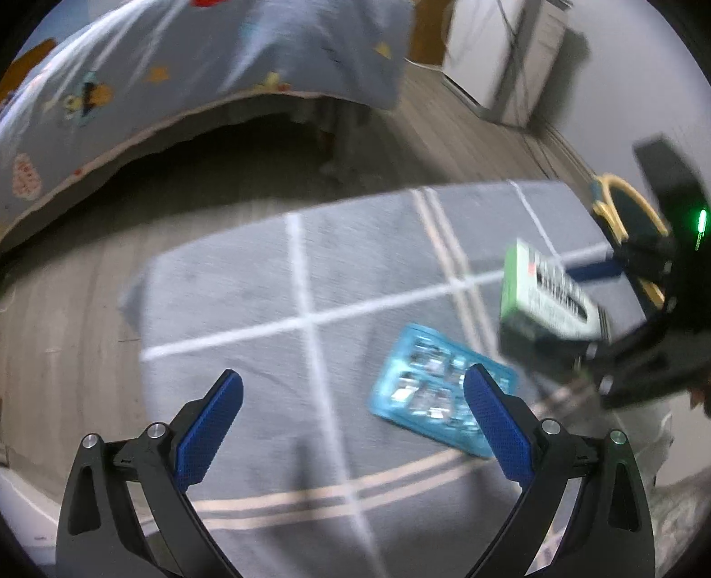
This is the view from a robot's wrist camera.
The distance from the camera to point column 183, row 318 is 18 cm.
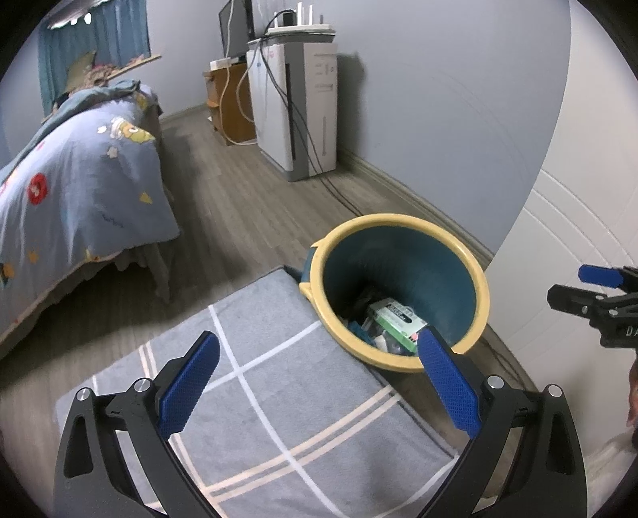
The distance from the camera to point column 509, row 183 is 46 cm.
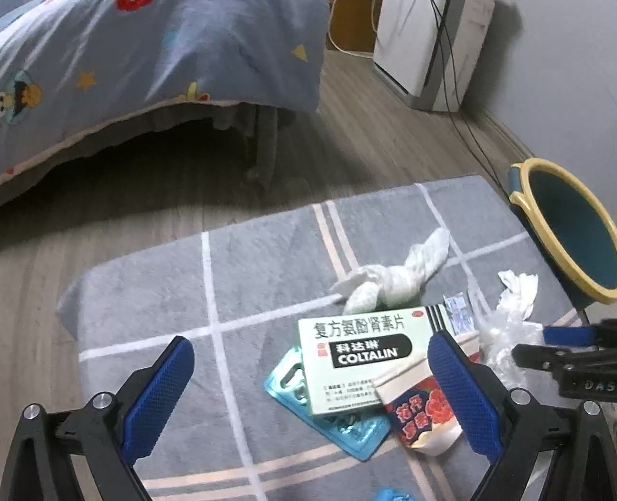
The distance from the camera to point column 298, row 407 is 19 cm.
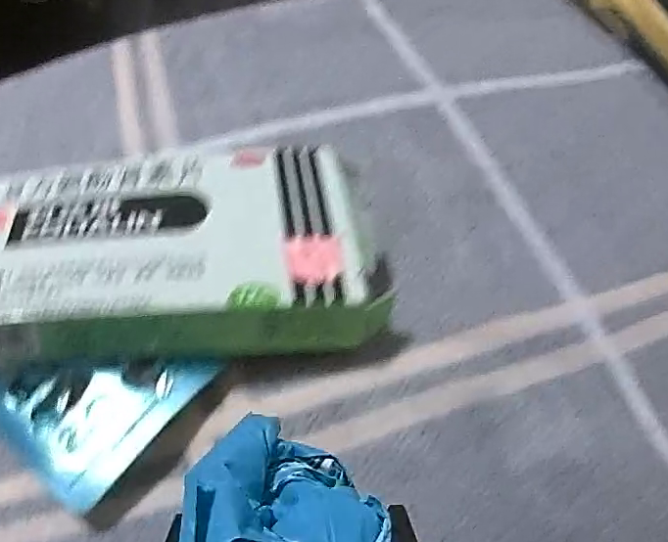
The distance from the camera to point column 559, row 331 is 19 cm.
